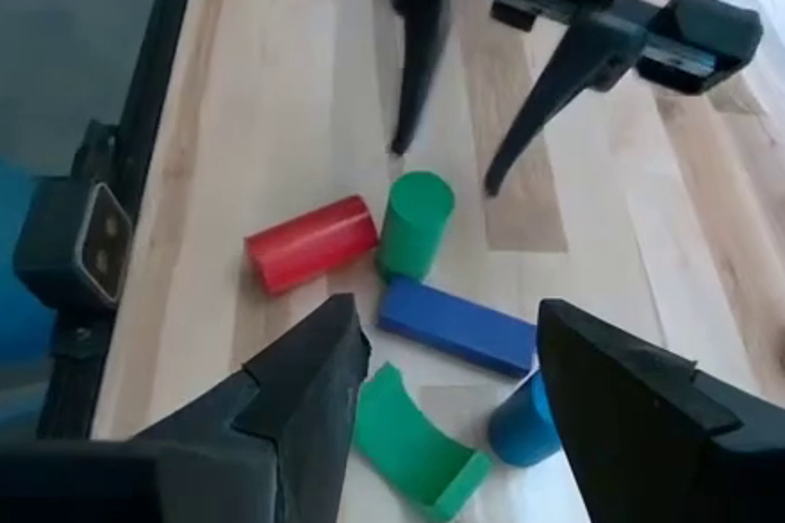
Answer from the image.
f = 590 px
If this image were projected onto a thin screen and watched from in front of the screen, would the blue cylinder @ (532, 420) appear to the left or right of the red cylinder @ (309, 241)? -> Right
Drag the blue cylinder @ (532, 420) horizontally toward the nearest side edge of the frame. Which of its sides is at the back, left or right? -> Left
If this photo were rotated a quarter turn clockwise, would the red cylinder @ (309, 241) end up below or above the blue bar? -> Above
